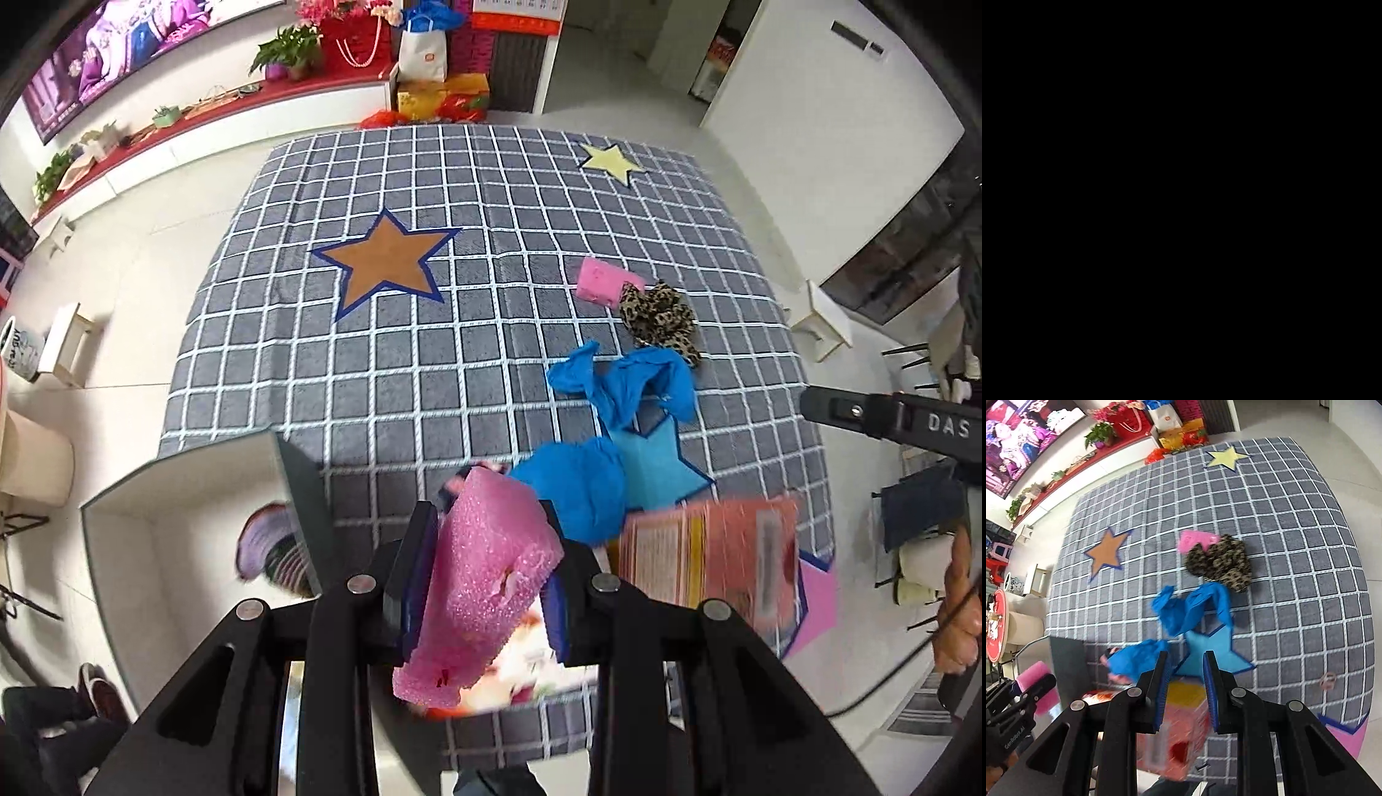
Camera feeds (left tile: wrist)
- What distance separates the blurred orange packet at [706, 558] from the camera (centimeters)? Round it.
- The blurred orange packet at [706, 558] sits about 15 cm away.
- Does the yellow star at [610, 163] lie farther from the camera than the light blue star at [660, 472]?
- yes
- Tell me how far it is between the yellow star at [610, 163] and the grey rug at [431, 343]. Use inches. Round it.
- Estimated: 17 in.
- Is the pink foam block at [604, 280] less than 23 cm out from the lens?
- no
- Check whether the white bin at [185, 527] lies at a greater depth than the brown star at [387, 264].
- no
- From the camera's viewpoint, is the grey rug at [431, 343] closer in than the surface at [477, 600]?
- no
